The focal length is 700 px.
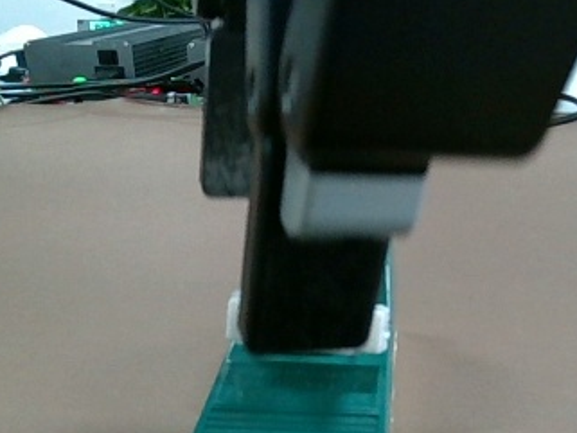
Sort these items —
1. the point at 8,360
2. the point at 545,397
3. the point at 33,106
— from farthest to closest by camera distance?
the point at 33,106, the point at 8,360, the point at 545,397

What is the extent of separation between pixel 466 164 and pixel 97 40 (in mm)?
460

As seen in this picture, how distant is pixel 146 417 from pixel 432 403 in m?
0.087

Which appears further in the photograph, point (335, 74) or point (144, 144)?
point (144, 144)

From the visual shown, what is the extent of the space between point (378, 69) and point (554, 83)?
1.02 inches

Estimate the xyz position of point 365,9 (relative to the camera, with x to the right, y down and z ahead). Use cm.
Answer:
(1.0, -2.7, 9.3)

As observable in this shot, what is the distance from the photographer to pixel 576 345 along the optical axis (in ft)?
0.773

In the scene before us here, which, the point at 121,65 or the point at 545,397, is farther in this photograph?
the point at 121,65

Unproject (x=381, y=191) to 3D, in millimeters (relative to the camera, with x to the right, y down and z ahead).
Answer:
(15, -4, 112)

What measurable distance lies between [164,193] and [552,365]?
0.863 feet

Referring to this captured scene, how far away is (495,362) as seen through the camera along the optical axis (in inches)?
8.99

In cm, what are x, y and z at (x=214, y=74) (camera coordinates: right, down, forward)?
(-1.9, -3.7, 18.9)

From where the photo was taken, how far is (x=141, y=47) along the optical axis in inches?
29.34

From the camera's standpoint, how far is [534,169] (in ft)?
1.445

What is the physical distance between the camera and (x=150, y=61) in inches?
30.18

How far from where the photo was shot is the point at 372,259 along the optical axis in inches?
5.79

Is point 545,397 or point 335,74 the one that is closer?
point 335,74

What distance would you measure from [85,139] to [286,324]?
1.456 feet

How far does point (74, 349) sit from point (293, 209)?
0.162 meters

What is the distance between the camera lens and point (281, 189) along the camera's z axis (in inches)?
5.24

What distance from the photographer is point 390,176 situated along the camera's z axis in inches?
4.37

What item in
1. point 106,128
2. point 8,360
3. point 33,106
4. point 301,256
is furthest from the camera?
point 33,106

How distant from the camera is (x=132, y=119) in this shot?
2.058ft
